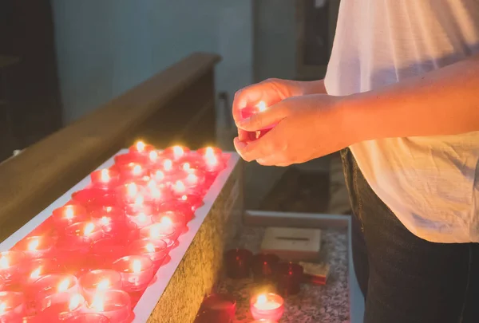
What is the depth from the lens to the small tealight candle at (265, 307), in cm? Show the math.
Edge pixels: (250, 306), (284, 307)
Physical span across the line of sight ~ 7.4 cm
Span in pixels = sqrt((284 - 250)**2 + (307 - 306)**2) = 34 px
Focal length ~ 560 px
Depth = focal length * physical span / span in pixels = 560 * 7.4 / 34 = 121.9 cm
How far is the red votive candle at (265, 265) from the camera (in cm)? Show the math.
Edge pixels: (261, 253), (261, 280)
Physical span across the line of sight ~ 7.1 cm
Span in pixels = 280 - 253 = 27 px
Depth = focal length * physical span / span in pixels = 560 * 7.1 / 27 = 147.3 cm
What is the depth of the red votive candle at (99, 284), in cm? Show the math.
Edge pixels: (81, 290), (120, 273)
Physical span across the line of sight ~ 7.1 cm
Span in pixels = sqrt((120 - 81)**2 + (290 - 273)**2) = 43 px
Depth = focal length * physical span / span in pixels = 560 * 7.1 / 43 = 92.5 cm
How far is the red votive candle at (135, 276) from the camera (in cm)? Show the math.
Edge pixels: (112, 268), (153, 268)
Physical span across the line of sight ~ 7.0 cm
Span in pixels = 153 - 112 = 41 px
Depth = focal length * physical span / span in pixels = 560 * 7.0 / 41 = 95.6 cm
